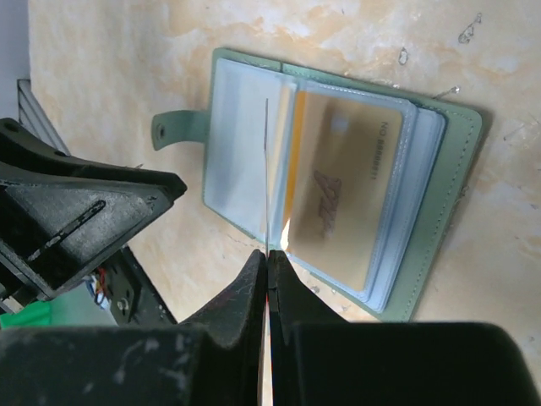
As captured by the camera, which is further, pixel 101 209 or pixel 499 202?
pixel 101 209

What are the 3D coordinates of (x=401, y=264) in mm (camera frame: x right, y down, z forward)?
(57, 27, 159)

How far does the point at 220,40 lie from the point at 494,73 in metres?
0.155

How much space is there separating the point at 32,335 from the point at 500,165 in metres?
0.144

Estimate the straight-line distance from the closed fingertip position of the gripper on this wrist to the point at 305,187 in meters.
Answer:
0.048

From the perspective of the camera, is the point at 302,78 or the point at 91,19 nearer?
the point at 302,78

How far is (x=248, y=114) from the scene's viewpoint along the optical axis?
0.211 metres

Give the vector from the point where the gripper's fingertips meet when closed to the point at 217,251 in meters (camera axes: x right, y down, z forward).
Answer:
(-0.039, 0.015, 0.124)

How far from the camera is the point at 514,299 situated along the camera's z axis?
0.135 m

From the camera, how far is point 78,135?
430 millimetres

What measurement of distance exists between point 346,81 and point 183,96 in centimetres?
13.9

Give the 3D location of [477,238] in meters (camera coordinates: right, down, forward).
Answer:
(0.081, 0.014, 0.140)

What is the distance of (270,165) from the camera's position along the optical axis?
8.21 inches

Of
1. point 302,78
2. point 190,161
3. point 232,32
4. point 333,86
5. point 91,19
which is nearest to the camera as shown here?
point 333,86

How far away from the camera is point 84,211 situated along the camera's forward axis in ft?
0.625

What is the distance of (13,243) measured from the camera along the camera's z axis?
0.613ft

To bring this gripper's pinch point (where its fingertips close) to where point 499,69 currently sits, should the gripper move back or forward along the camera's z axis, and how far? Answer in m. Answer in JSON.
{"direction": "back", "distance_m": 0.026}

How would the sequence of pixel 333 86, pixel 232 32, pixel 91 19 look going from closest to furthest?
pixel 333 86 → pixel 232 32 → pixel 91 19

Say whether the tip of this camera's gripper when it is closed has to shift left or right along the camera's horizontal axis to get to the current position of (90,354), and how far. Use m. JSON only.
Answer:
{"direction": "left", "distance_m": 0.016}

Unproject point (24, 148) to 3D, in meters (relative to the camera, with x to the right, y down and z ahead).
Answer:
(-0.144, -0.032, 0.217)

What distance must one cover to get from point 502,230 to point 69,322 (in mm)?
692

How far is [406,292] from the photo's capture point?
6.38 inches

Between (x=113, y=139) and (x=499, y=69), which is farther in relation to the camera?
(x=113, y=139)

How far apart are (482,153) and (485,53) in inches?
1.37

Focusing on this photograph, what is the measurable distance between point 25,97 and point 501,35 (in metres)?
0.631

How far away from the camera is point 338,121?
0.522 ft

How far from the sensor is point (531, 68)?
117 mm
